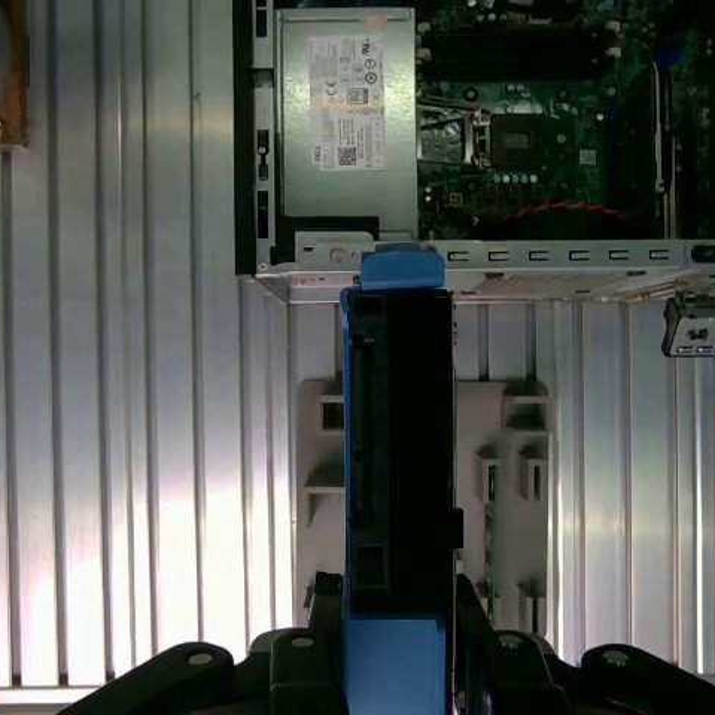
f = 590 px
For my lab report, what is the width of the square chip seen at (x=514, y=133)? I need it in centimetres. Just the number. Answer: 3.7
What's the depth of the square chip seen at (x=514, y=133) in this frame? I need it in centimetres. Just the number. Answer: 47.0
